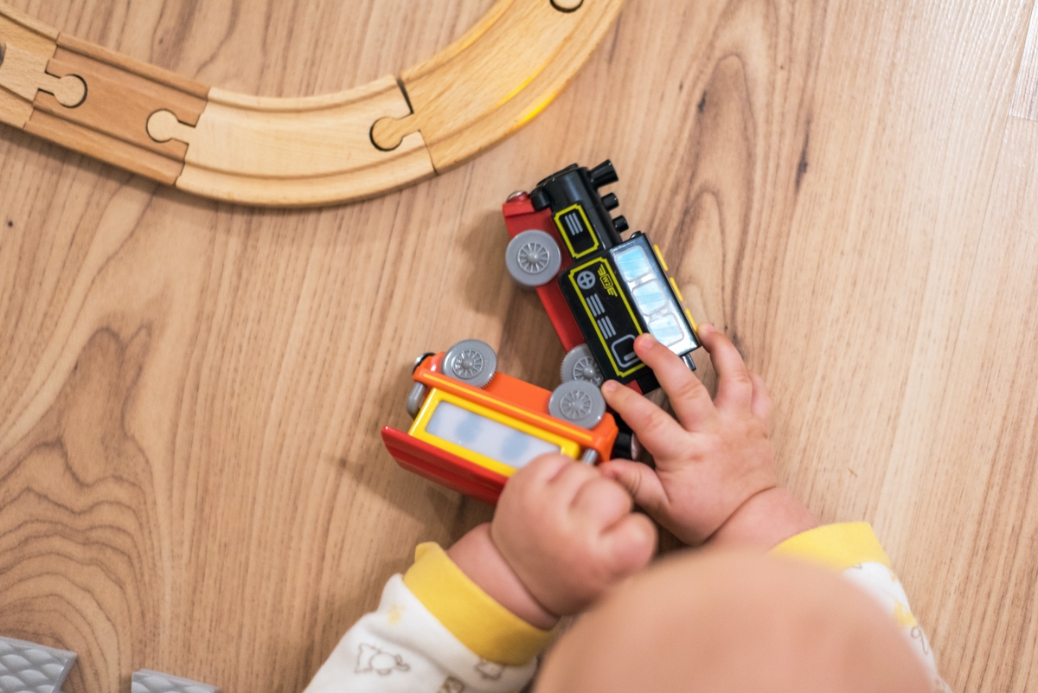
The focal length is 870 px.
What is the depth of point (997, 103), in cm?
34.4
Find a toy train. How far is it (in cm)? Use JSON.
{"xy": [585, 323], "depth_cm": 31.5}
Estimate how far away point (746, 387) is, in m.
0.323
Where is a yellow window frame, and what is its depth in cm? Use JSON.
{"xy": [483, 413], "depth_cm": 30.8}
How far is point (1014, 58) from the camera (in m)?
0.344
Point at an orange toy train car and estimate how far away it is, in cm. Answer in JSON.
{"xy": [492, 422], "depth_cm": 30.7}
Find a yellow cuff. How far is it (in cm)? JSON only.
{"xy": [471, 610], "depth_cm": 28.6}
